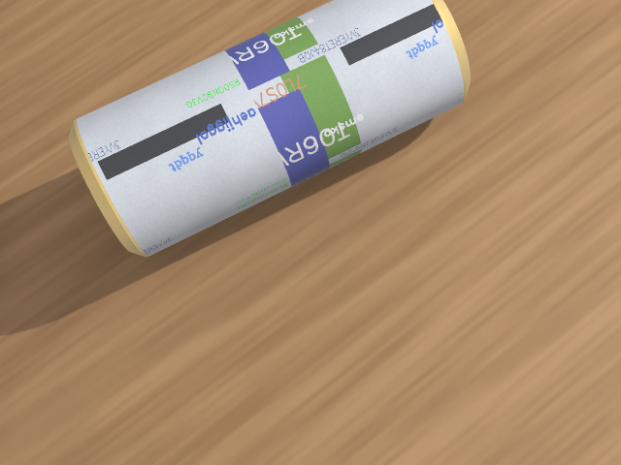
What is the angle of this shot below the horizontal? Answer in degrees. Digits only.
63
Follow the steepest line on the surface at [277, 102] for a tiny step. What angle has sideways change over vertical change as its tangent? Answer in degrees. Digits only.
62
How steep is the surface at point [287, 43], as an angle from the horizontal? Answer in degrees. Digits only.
11
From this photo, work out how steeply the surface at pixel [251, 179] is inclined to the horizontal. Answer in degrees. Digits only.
75
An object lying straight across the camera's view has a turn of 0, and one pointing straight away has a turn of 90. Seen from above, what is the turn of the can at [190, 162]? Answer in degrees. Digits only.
25
